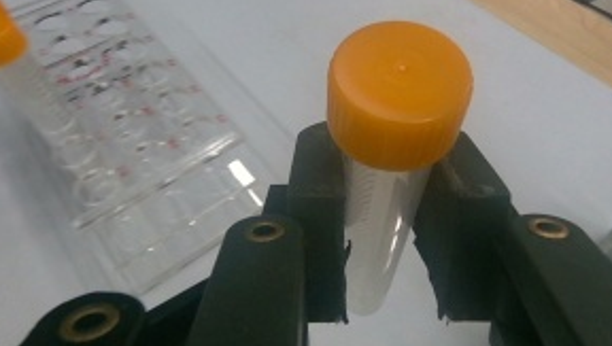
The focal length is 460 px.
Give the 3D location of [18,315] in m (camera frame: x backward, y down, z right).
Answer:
(-0.244, 0.071, -0.143)

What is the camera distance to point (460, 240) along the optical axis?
0.076m

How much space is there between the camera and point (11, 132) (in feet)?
1.026

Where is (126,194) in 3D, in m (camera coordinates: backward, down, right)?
(-0.196, 0.009, -0.073)

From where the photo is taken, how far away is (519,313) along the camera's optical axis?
69mm

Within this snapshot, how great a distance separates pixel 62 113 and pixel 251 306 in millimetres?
204

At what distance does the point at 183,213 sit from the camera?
27.1cm

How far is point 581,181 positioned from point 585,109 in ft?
0.212

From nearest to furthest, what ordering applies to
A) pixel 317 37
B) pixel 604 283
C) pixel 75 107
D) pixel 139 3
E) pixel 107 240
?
pixel 604 283 → pixel 75 107 → pixel 107 240 → pixel 317 37 → pixel 139 3

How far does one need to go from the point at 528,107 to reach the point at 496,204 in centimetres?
26.7

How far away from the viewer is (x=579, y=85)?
31.6 cm

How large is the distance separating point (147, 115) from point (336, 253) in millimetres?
170

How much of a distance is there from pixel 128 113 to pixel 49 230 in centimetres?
9.7

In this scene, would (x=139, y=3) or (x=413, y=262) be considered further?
(x=139, y=3)

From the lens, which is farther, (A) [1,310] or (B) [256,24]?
(B) [256,24]

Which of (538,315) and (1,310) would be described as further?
(1,310)

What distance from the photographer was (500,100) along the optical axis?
1.017ft

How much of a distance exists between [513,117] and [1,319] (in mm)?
317

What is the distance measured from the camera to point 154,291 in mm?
246

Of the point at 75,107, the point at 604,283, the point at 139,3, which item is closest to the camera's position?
the point at 604,283

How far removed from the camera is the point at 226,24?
0.367 m

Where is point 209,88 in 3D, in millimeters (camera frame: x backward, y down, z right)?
(-328, -59, -67)

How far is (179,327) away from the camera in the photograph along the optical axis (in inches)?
2.71
